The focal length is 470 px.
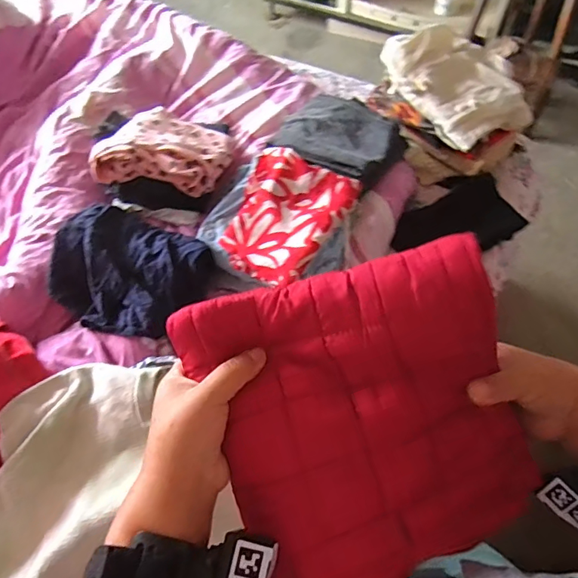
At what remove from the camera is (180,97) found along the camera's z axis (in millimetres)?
1025

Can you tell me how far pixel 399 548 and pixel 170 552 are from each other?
15.9 cm

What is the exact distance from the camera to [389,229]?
0.84m

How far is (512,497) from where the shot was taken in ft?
1.16

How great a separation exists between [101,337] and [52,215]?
0.27 meters

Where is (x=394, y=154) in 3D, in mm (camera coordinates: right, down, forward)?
(200, -256, 889)

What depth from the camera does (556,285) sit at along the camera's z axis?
141.6 cm

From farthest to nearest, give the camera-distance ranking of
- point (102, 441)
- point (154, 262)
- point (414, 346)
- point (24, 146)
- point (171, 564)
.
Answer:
point (24, 146), point (154, 262), point (102, 441), point (414, 346), point (171, 564)

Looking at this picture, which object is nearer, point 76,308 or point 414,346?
point 414,346

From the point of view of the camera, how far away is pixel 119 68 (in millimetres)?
1023

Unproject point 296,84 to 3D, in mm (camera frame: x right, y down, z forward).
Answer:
(16, -448, 1024)

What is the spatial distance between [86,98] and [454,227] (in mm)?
814

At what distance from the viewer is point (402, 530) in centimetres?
32.6

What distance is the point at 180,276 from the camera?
74.0 cm

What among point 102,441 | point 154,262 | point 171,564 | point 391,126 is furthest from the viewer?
point 391,126

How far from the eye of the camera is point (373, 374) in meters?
0.32

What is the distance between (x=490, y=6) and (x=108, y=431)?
1.94 metres

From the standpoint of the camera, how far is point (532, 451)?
35.7cm

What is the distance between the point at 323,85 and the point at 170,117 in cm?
40.8

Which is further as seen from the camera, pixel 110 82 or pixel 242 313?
pixel 110 82

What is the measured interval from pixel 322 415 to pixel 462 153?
2.333 ft

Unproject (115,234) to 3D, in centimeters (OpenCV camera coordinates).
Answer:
(-28.7, -8.9, 77.2)

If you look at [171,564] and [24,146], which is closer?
[171,564]
